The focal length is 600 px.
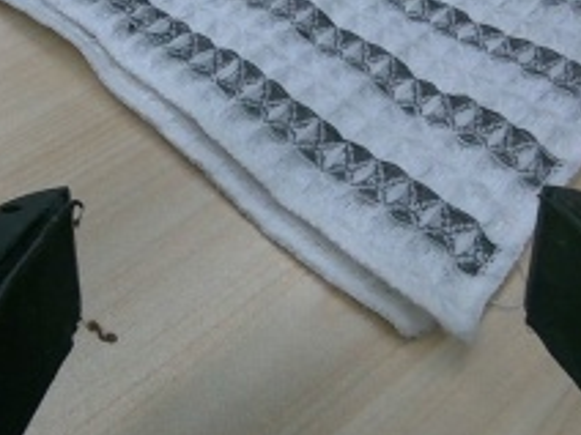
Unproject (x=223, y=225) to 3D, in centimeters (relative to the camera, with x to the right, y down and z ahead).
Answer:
(-1.8, 0.2, 15.7)

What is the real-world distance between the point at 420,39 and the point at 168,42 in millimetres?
83

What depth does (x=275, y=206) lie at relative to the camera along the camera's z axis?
161mm

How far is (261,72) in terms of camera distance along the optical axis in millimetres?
179

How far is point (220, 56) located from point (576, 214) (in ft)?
0.411

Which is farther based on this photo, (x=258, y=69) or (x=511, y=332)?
(x=258, y=69)

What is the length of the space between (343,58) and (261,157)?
48 millimetres

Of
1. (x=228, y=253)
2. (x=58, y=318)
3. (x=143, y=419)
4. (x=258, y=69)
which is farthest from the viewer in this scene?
(x=258, y=69)

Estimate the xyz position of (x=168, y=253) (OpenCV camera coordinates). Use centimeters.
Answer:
(-3.1, 0.9, 15.1)

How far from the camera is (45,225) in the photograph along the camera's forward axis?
8.3 centimetres

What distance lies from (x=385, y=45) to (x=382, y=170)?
0.170 feet

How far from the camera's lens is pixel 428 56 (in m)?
0.192

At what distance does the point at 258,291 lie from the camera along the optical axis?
14.9 centimetres

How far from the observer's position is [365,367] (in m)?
0.142

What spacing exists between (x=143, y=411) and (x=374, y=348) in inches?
2.15

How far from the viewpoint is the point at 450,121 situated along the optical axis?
0.584ft

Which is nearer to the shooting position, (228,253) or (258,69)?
(228,253)

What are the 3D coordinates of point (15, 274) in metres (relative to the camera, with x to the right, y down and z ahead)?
(-0.034, 0.007, 0.073)

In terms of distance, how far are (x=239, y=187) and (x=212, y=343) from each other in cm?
4.4

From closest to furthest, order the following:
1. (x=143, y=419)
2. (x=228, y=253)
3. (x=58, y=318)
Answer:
(x=58, y=318) → (x=143, y=419) → (x=228, y=253)

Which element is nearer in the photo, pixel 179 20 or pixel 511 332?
pixel 511 332

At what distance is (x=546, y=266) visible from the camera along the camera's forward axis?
92 millimetres

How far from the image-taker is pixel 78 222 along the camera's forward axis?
15.3 cm
